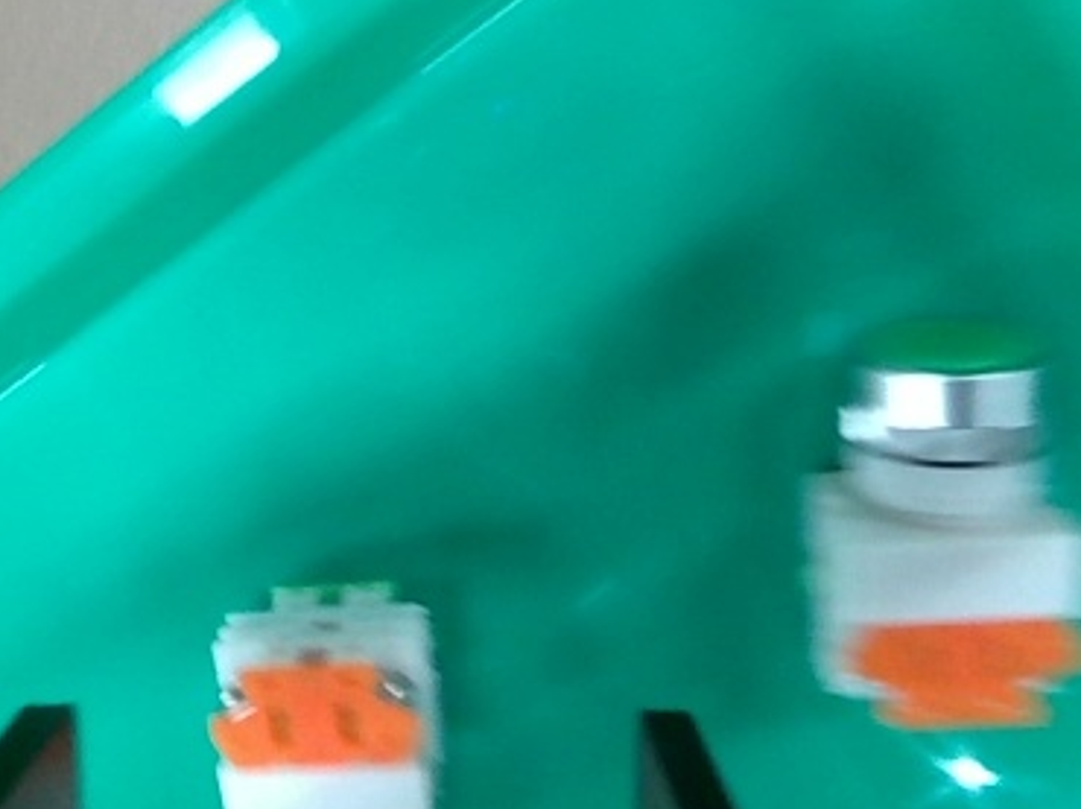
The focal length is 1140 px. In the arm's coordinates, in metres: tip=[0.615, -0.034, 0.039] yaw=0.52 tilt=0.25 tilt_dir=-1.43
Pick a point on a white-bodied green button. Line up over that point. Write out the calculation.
White-bodied green button: pixel (328, 731)
Going straight down, the gripper lands at: (384, 632)
Error right in the picture ≈ -0.008 m
Error up in the picture ≈ -0.013 m
Picture right, in the arm's axes = (cos(yaw), sin(yaw)) = (cos(0.52), sin(0.52)) = (0.868, 0.497)
Picture up, in the arm's axes = (-sin(yaw), cos(yaw)) = (-0.497, 0.868)
Move = error right × picture right + error up × picture up = -0.008 × (0.868, 0.497) + (-0.013) × (-0.497, 0.868) = (0.000, -0.015) m
Target = tip + move = (0.615, -0.034) + (0.000, -0.015) = (0.615, -0.049) m
Distance to move = √(0.000² + (-0.015)²) = 0.015 m
Lined up before moving (within 0.02 m)? 0.015 < 0.02, so yes
